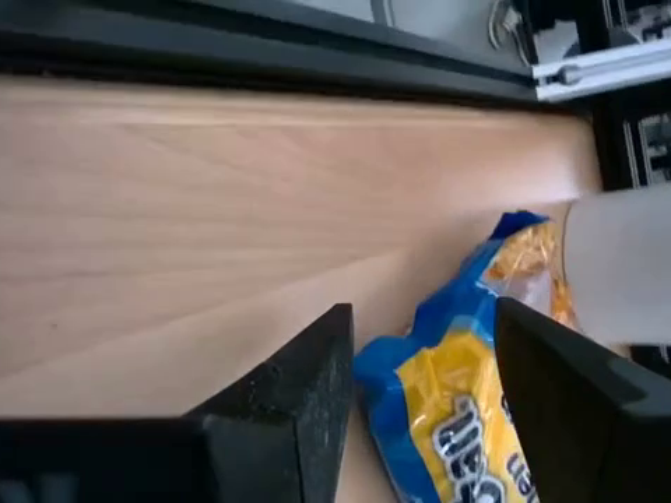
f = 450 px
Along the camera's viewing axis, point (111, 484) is 3.9 centimetres out.
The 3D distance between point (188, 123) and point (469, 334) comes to 9.3 centimetres.
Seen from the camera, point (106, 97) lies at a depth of 9.5 centimetres.
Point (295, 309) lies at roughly 12.2 centimetres from the camera.
